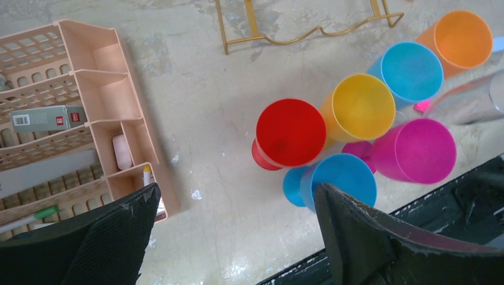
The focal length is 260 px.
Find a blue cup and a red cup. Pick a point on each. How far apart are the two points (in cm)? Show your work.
Blue cup: pixel (408, 67), depth ≈ 36.2 cm
Red cup: pixel (287, 145), depth ≈ 39.2 cm
Gap in the image plane ≈ 20.2 cm
Depth gap = 39.2 - 36.2 = 3.0 cm
Distance = √(gap in the image plane² + depth gap²) = √(20.2² + 3.0²) = 20.4 cm
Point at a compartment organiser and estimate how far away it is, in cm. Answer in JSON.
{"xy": [44, 62], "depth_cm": 43.7}
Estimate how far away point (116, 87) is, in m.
0.427
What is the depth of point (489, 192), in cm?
47.3
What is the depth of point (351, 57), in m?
0.499
